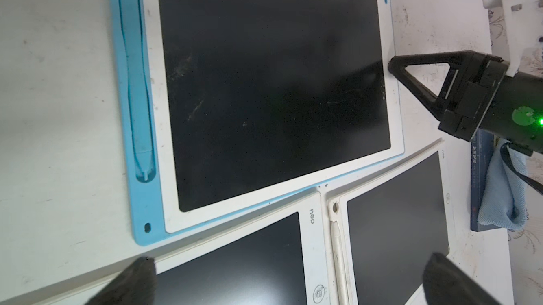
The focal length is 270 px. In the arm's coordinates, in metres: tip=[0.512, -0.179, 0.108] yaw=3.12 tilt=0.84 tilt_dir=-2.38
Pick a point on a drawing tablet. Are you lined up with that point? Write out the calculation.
Drawing tablet: pixel (269, 63)
Where the gripper would land if lowered vertically: (194, 211)
Offset right in the image ≈ 0.055 m
Offset up in the image ≈ 0.096 m
Image right, in the arm's axes = (cos(yaw), sin(yaw)) = (cos(3.12), sin(3.12)) = (-1.000, 0.022)
Image up, in the arm's axes = (-sin(yaw), cos(yaw)) = (-0.022, -1.000)
Move = offset right × image right + offset up × image up = 0.055 × (-1.000, 0.022) + 0.096 × (-0.022, -1.000) = (-0.057, -0.095) m
New position = tip + move = (0.512, -0.179) + (-0.057, -0.095) = (0.455, -0.274) m
Distance to move = √((-0.057)² + (-0.095)²) = 0.111 m
Lined up (within 0.02 m)? 0.111 ≥ 0.02, so no
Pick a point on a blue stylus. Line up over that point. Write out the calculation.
Blue stylus: pixel (133, 63)
Where the gripper would land if lowered vertically: (194, 211)
Offset right in the image ≈ -0.037 m
Offset up in the image ≈ 0.082 m
Image right, in the arm's axes = (cos(yaw), sin(yaw)) = (cos(3.12), sin(3.12)) = (-1.000, 0.022)
Image up, in the arm's axes = (-sin(yaw), cos(yaw)) = (-0.022, -1.000)
Move = offset right × image right + offset up × image up = -0.037 × (-1.000, 0.022) + 0.082 × (-0.022, -1.000) = (0.035, -0.083) m
New position = tip + move = (0.512, -0.179) + (0.035, -0.083) = (0.547, -0.262) m
Distance to move = √(0.035² + (-0.083)²) = 0.090 m
Lined up before the move (within 0.02 m)? 0.090 ≥ 0.02, so no
